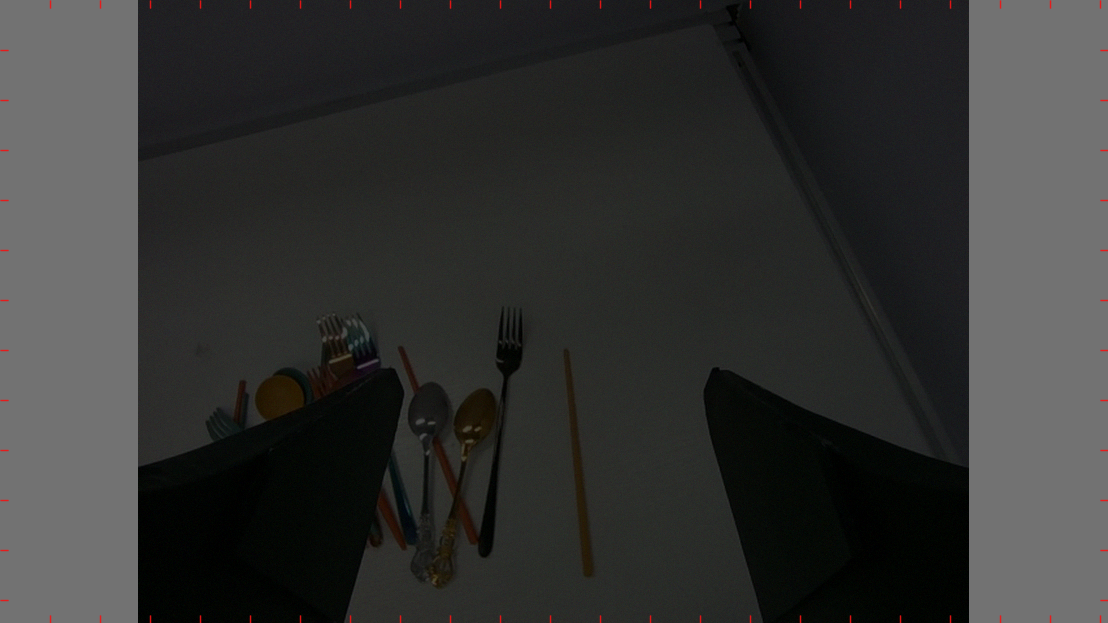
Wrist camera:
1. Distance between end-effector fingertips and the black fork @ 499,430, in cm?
31.0
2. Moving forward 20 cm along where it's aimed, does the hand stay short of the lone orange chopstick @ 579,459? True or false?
False.
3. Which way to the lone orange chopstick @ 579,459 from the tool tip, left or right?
right
